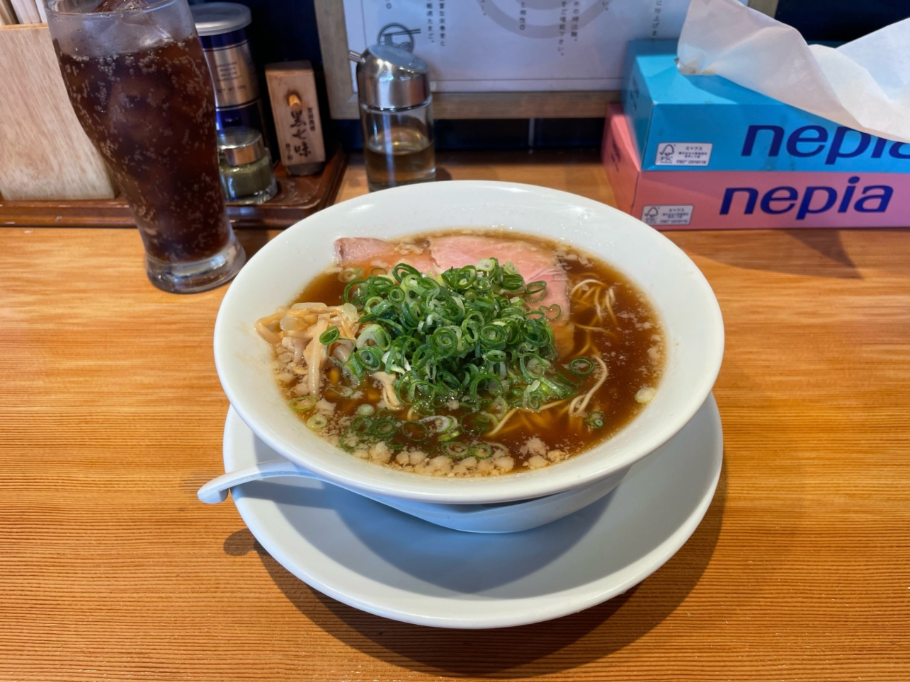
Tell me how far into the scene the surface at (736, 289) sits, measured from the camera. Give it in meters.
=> 0.498
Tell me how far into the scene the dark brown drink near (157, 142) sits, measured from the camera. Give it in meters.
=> 0.451
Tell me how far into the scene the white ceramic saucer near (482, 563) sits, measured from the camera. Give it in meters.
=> 0.322
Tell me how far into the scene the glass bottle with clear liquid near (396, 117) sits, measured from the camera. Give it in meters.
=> 0.557
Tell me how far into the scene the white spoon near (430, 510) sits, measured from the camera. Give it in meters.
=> 0.312
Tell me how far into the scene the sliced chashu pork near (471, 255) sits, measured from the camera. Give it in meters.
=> 0.436
